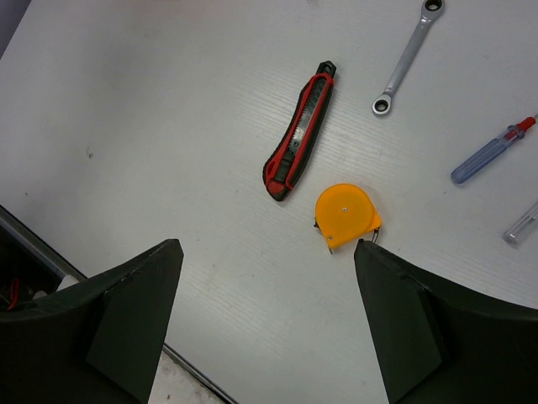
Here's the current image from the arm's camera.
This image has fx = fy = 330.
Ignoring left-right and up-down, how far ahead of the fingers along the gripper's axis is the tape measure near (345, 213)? about 0.119 m
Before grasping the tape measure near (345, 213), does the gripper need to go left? nope
